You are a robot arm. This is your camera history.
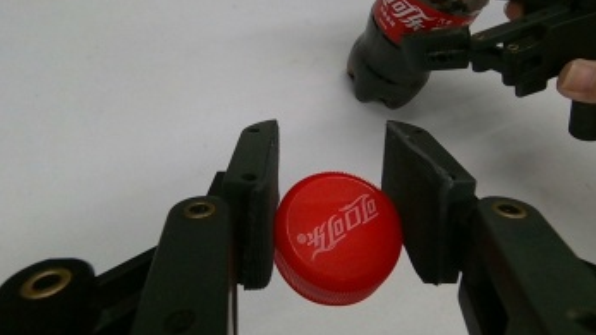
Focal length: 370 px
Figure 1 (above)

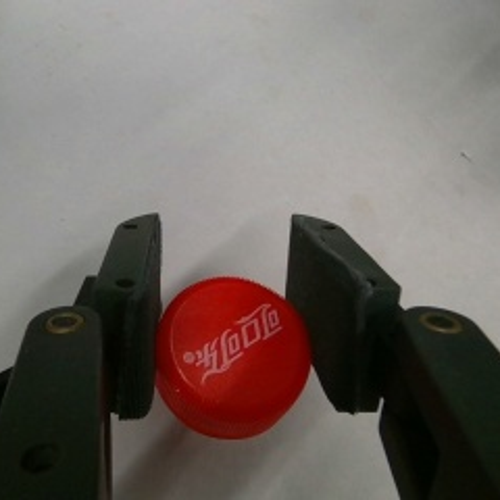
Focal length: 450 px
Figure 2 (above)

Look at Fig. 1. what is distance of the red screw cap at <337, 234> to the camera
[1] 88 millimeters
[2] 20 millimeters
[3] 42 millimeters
[1]
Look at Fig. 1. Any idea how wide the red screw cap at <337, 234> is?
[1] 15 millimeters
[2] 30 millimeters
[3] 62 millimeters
[2]
